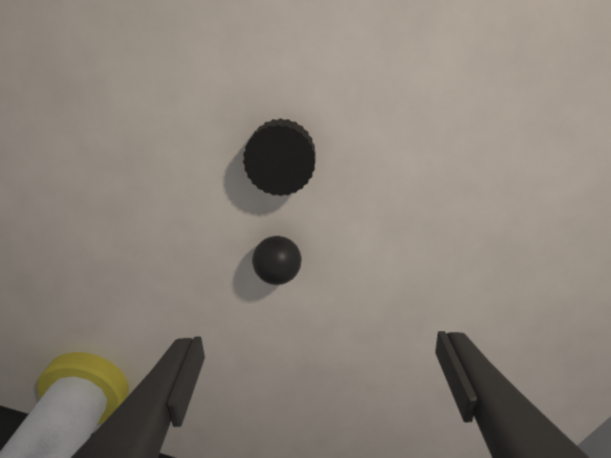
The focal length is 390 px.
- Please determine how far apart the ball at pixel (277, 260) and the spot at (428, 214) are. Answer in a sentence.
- The estimated distance from the spot at (428, 214) to the ball at pixel (277, 260) is 5 in.
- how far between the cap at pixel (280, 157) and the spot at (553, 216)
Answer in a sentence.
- The straight-line distance between the cap at pixel (280, 157) and the spot at (553, 216) is 10 in.
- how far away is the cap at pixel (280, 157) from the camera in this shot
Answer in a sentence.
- Measured from the camera, the cap at pixel (280, 157) is 12 in away.
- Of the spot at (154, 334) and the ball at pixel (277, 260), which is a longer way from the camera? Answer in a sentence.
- Between the ball at pixel (277, 260) and the spot at (154, 334), the one that lies farther from the camera is the spot at (154, 334).
